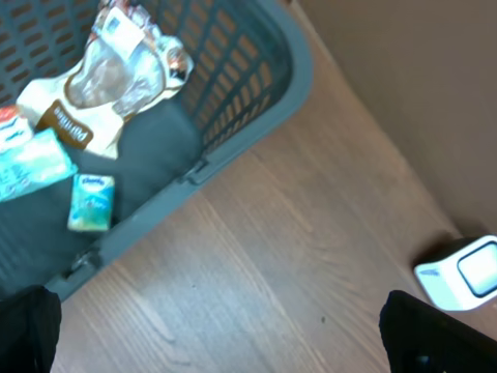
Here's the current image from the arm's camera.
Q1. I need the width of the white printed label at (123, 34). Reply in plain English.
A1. 4.7 cm or so.

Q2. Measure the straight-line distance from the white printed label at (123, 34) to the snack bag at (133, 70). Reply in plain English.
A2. Approximately 4.3 cm.

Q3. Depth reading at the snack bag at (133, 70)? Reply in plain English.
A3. 42.1 cm or so.

